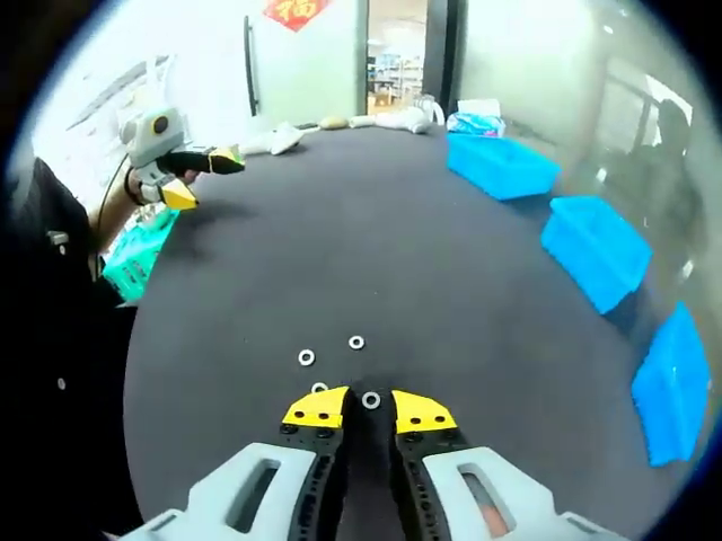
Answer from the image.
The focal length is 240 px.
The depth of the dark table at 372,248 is 0.197 m.
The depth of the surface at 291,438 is 0.064 m.
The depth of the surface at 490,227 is 0.223 m.
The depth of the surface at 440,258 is 0.190 m.
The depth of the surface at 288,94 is 1.156 m.
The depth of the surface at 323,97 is 1.236 m.
